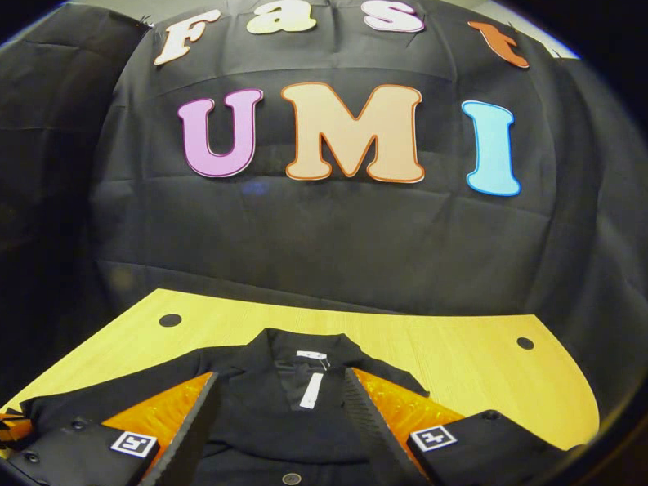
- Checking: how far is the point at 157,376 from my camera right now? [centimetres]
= 32.0
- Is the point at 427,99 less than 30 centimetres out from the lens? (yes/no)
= no
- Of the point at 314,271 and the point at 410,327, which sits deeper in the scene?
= point at 314,271
